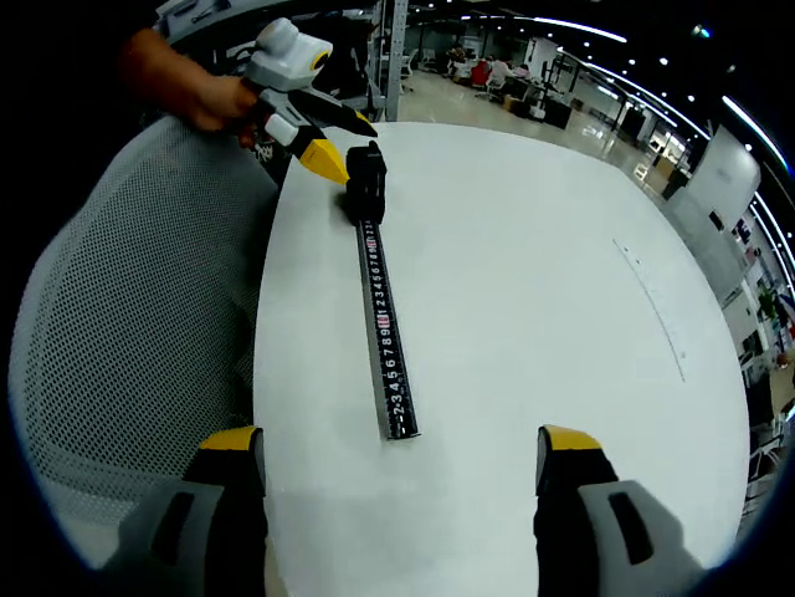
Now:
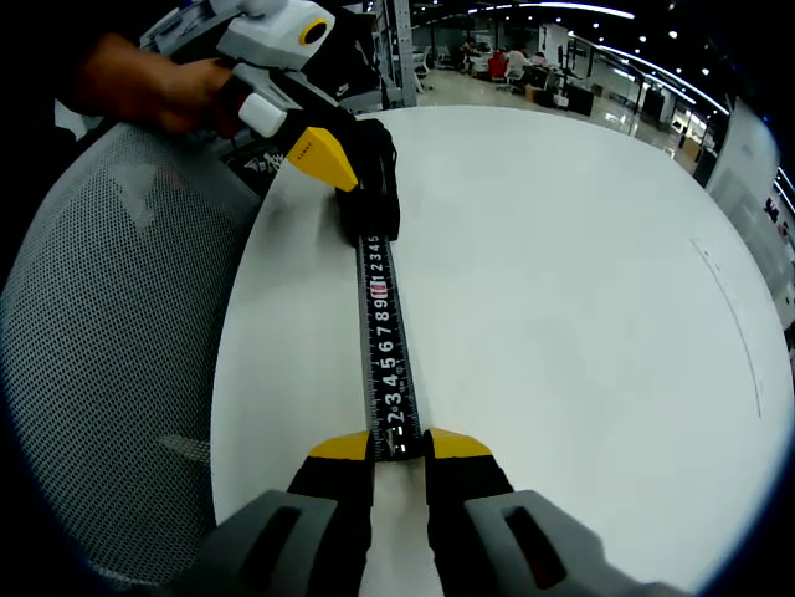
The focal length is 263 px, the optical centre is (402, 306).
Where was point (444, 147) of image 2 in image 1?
[415, 162]
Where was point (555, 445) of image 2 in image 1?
[472, 340]
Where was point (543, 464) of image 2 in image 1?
[465, 349]
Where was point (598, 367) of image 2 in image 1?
[501, 303]
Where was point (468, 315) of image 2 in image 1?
[421, 268]
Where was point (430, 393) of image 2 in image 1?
[398, 305]
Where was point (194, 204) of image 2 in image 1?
[234, 185]
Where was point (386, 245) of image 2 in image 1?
[375, 226]
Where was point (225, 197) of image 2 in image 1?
[254, 182]
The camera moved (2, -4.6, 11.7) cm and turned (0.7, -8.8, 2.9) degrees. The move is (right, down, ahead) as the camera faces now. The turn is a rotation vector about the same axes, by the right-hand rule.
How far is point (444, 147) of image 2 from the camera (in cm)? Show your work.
Match in image 1: (415, 162)
Lens distortion: too large to triangulate
Depth by eye ≈ 29.4 cm
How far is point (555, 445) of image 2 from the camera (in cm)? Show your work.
Match in image 1: (472, 340)
Lens distortion: too large to triangulate
Depth by eye ≈ 11.1 cm
